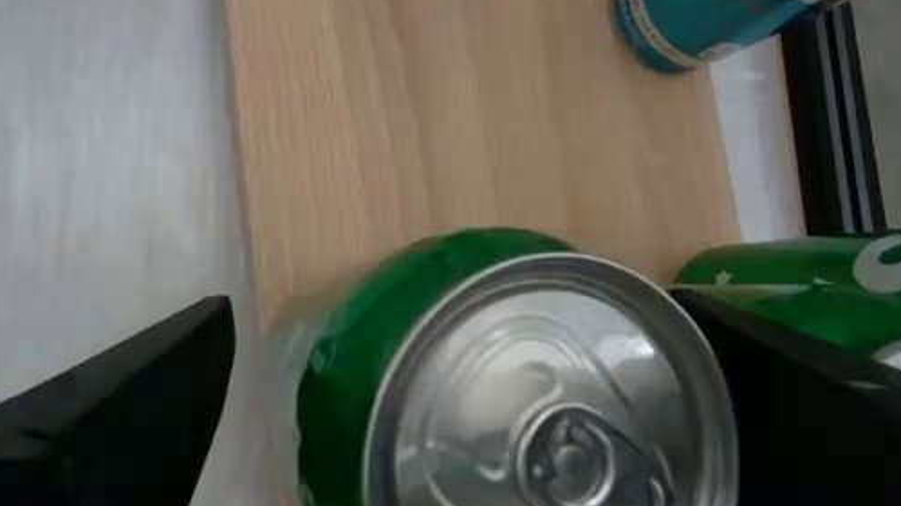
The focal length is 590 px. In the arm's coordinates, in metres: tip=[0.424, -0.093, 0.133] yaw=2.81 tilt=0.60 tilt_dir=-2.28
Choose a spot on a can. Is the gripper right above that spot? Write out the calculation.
Can: at (508, 427)
Spot straight below the gripper: (449, 331)
Error right in the image: about -0.004 m
Error up in the image: about -0.013 m
Image right, in the arm's axes = (cos(yaw), sin(yaw)) = (cos(2.81), sin(2.81)) = (-0.946, 0.326)
Image up, in the arm's axes = (-sin(yaw), cos(yaw)) = (-0.326, -0.946)
Move = error right * image right + error up * image up = -0.004 * (-0.946, 0.326) + (-0.013) * (-0.326, -0.946) = (0.008, 0.011) m
New position = tip + move = (0.424, -0.093) + (0.008, 0.011) = (0.432, -0.082) m
Length of the move = sqrt(0.008^2 + 0.011^2) = 0.014 m
Lined up (within 0.02 m)? 0.014 < 0.02, so yes
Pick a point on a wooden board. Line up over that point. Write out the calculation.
Wooden board: at (452, 105)
Spot straight below the gripper: (449, 331)
Error right in the image: about 0.032 m
Error up in the image: about 0.083 m
Image right, in the arm's axes = (cos(yaw), sin(yaw)) = (cos(2.81), sin(2.81)) = (-0.946, 0.326)
Image up, in the arm's axes = (-sin(yaw), cos(yaw)) = (-0.326, -0.946)
Move = error right * image right + error up * image up = 0.032 * (-0.946, 0.326) + 0.083 * (-0.326, -0.946) = (-0.057, -0.068) m
New position = tip + move = (0.424, -0.093) + (-0.057, -0.068) = (0.367, -0.161) m
Length of the move = sqrt((-0.057)^2 + (-0.068)^2) = 0.089 m
Lined up to begin with (within 0.02 m)? 0.089 >= 0.02, so no
